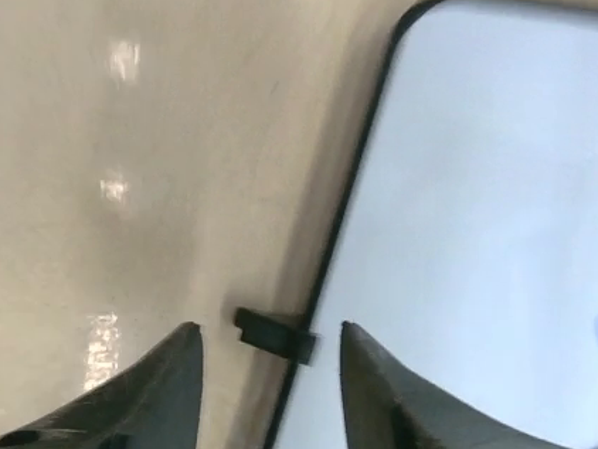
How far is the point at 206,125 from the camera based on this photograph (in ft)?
0.73

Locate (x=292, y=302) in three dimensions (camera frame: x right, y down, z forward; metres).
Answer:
(-0.003, 0.035, 0.247)

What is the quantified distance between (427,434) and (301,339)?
0.15 metres

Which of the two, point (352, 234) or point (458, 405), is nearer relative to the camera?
point (458, 405)

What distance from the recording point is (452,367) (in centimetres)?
20.6

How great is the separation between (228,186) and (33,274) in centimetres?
8.2

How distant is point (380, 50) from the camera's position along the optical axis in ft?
0.83

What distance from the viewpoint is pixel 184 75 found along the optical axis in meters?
0.22

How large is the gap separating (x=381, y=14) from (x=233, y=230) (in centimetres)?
11.5

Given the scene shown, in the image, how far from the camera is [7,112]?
0.19 metres

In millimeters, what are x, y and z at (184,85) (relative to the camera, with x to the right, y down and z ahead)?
(-44, -53, 217)

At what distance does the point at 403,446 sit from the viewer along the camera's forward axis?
0.252 feet

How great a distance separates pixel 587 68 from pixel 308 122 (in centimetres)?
10.6

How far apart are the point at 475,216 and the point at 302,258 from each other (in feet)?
0.25

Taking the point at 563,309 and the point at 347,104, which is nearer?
the point at 563,309

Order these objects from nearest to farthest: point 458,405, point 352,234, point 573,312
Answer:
point 458,405
point 573,312
point 352,234

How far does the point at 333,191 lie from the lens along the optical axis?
251 mm

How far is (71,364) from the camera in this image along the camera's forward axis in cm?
20.8

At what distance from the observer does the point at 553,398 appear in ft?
0.64

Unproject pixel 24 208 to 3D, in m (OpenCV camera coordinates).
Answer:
(-0.098, -0.006, 0.196)

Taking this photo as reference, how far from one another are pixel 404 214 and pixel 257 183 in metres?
0.06

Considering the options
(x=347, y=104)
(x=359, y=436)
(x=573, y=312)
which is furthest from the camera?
(x=347, y=104)

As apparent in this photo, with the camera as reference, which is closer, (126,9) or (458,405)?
(458,405)
